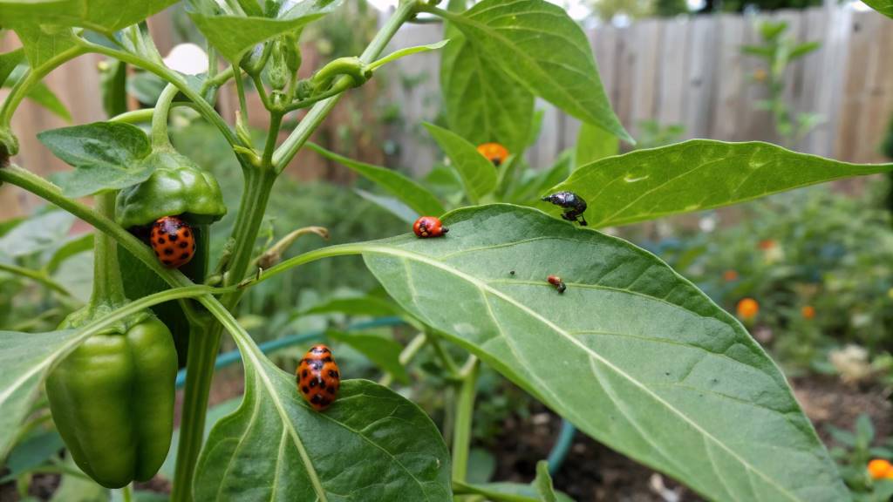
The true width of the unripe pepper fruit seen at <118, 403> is 2.7 centimetres.
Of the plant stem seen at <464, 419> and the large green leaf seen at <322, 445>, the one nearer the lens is the large green leaf.
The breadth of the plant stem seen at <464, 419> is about 0.5 centimetres.
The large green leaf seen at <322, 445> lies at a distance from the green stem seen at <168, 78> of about 8.6 centimetres.
